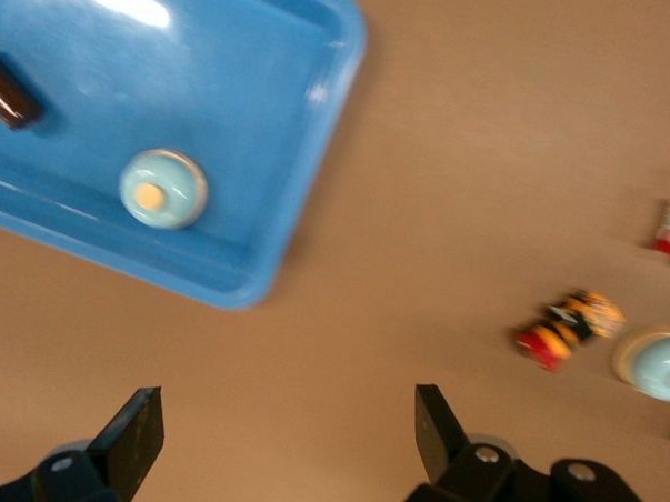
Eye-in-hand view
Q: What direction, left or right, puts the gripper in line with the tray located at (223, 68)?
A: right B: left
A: B: left
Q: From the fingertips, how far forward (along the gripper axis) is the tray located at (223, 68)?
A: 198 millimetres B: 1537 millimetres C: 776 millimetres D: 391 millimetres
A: A: 198 millimetres
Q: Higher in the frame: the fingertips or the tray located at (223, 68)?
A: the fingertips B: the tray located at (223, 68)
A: B: the tray located at (223, 68)
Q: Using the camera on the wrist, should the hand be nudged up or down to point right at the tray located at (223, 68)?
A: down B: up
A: B: up
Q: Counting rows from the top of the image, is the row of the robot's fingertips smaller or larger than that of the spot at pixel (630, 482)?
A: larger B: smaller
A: B: smaller
